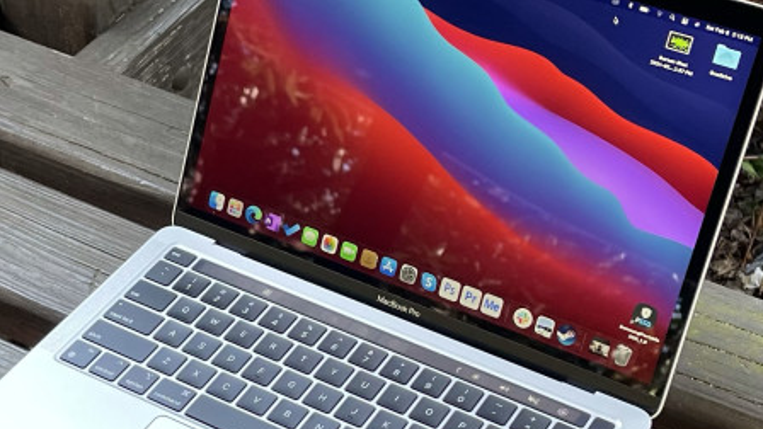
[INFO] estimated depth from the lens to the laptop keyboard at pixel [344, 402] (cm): 78.3
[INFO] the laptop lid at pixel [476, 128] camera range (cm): 78.4
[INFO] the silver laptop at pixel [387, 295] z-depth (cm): 82.4
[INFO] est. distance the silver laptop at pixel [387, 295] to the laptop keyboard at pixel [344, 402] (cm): 7.1
